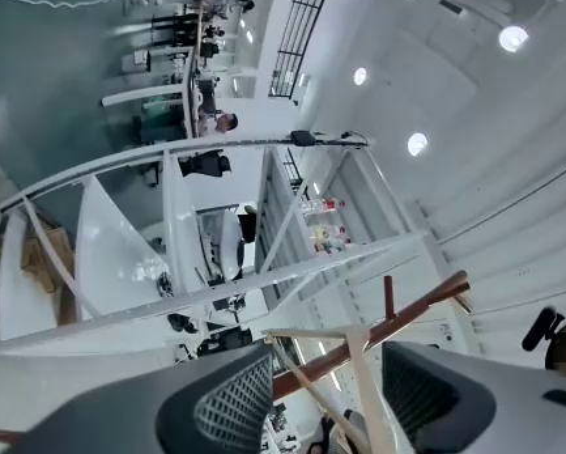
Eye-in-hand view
Q1. Guess how far the spot at pixel (x=467, y=266) is from the lens.
A1. 116.4 centimetres

Q2. In terms of distance from the camera, does the spot at pixel (x=458, y=185) exceed the spot at pixel (x=354, y=192)? (Y/N)
A2. Y

Q3. Need to know the nearer one: the spot at pixel (x=407, y=229) or the spot at pixel (x=498, y=254).
A3. The spot at pixel (x=407, y=229)

Q4. Guess how far the spot at pixel (x=505, y=261) is from the lens.
A4. 85.2 centimetres

Q5. Is the spot at pixel (x=499, y=266) more distant from the camera than 40 centimetres? (Y/N)
A5. Y

